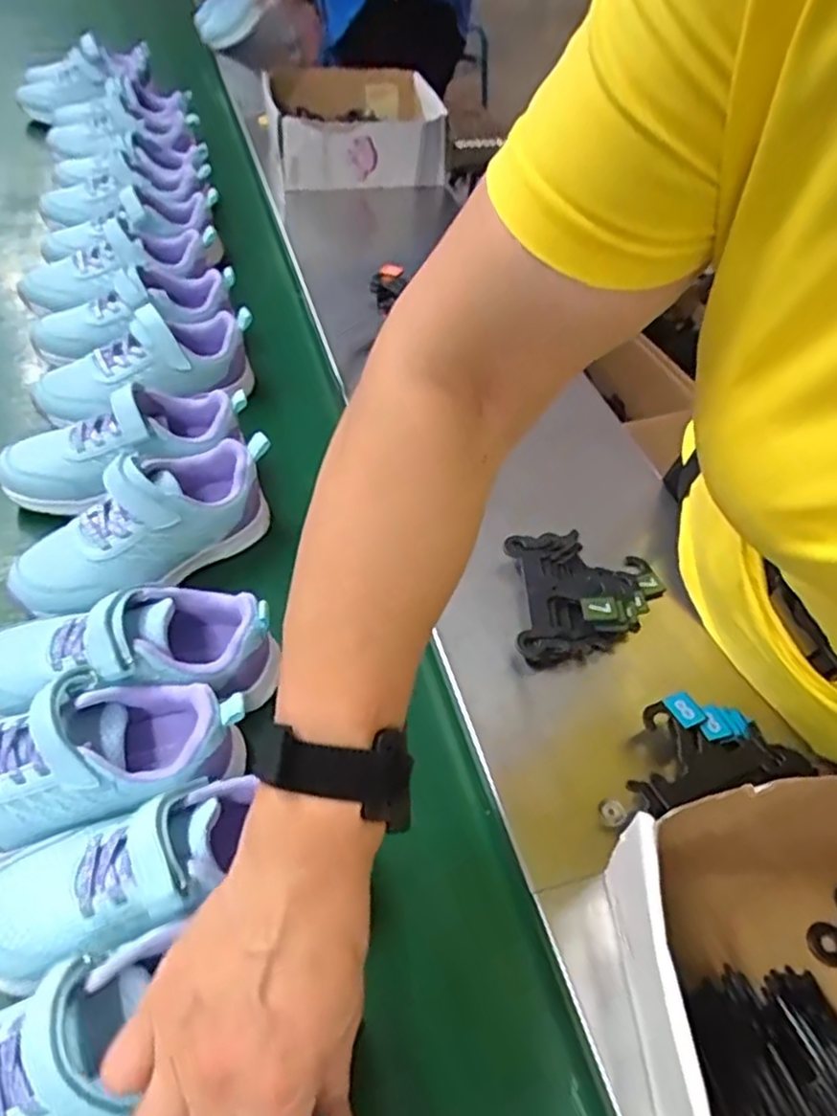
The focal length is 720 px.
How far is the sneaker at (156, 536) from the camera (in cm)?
51.9
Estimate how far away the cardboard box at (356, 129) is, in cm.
101.6
